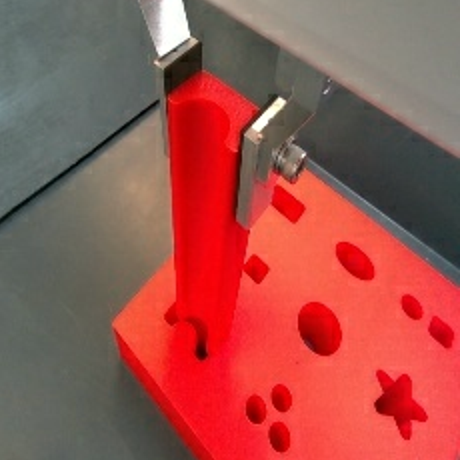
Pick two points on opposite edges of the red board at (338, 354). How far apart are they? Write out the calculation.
Real size ≈ 24.0 cm
Edges: (199, 457), (442, 278)
Size in pixels = √((442 − 199)² + (457 − 278)²) = 302 px
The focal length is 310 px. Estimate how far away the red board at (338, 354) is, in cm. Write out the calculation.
Distance from the camera = focal length × real size / size in pixels = 310 × 24.0 / 302 = 24.6 cm
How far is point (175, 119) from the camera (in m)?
0.13
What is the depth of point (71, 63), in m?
0.38
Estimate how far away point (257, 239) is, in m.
0.28
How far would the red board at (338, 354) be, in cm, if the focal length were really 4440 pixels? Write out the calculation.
Distance from the camera = focal length × real size / size in pixels = 4440 × 24.0 / 302 = 352.8 cm
